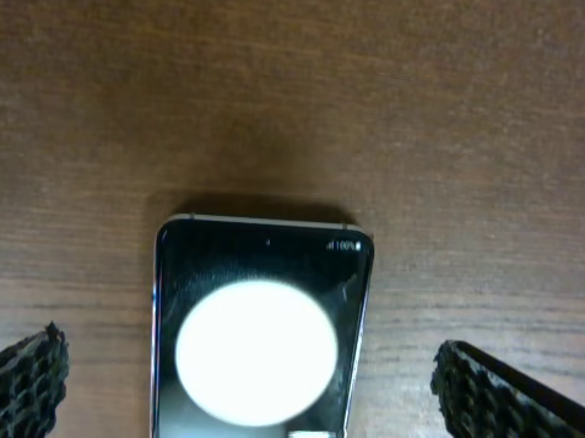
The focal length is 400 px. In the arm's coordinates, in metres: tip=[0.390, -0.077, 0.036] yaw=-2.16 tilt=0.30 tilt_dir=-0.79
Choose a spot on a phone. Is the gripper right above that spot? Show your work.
Phone: pixel (260, 290)
Spot straight below the gripper: (249, 299)
Gap right in the picture ≈ 0.004 m
Gap up in the picture ≈ 0.004 m
Picture right, in the arm's axes = (cos(yaw), sin(yaw)) = (cos(-2.16), sin(-2.16)) = (-0.556, -0.831)
Picture up, in the arm's axes = (-sin(yaw), cos(yaw)) = (0.831, -0.556)
Move = gap right × picture right + gap up × picture up = 0.004 × (-0.556, -0.831) + 0.004 × (0.831, -0.556) = (0.001, -0.006) m
Goal = tip + move = (0.390, -0.077) + (0.001, -0.006) = (0.391, -0.083) m
Distance to move = √(0.001² + (-0.006)²) = 0.006 m
Lined up (within 0.02 m)? 0.006 < 0.02, so yes
